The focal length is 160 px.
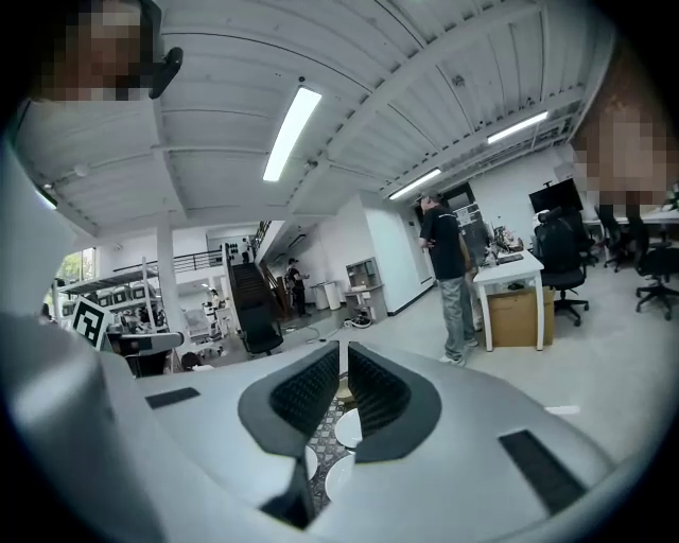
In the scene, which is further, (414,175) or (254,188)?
(414,175)

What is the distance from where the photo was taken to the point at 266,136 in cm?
147.1

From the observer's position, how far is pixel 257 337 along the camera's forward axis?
2.189 meters

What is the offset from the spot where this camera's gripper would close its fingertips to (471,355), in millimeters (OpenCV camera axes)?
(1236, 814, 1063)

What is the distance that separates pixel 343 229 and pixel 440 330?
117.98 inches

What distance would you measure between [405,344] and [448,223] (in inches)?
62.31

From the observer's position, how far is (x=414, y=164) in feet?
9.174

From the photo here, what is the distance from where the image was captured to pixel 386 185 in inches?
135.18

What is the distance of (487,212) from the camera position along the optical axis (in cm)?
314.6

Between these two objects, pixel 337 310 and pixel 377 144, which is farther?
pixel 337 310

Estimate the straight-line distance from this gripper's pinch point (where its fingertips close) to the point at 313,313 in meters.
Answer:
4.449

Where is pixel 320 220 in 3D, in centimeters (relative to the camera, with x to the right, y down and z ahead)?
(-65.3, -133.2, 456.1)

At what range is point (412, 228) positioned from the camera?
442.0cm

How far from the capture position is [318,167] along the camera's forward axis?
2163 millimetres

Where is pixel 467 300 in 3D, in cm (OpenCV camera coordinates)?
(122.6, 34.9, 133.5)

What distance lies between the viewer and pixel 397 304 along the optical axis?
10.721 ft

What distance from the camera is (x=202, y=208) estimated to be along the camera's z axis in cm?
227.9

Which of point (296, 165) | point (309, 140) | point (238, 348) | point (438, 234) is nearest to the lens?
point (438, 234)

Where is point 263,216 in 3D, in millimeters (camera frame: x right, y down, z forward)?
(-1624, -993, 2998)

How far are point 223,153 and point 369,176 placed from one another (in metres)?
2.532

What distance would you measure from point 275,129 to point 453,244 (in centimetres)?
222.2

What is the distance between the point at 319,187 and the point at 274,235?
2147 millimetres

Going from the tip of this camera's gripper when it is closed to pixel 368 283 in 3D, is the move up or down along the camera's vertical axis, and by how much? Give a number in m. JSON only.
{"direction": "down", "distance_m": 0.344}

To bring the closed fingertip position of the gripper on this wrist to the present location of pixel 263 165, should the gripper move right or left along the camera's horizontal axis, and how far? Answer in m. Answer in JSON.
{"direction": "left", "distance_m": 1.138}

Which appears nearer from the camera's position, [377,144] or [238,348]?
[377,144]

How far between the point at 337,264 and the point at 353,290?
3.387 feet

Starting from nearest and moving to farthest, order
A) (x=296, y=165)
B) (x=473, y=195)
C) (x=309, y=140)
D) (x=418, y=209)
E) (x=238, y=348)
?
(x=309, y=140), (x=296, y=165), (x=238, y=348), (x=473, y=195), (x=418, y=209)
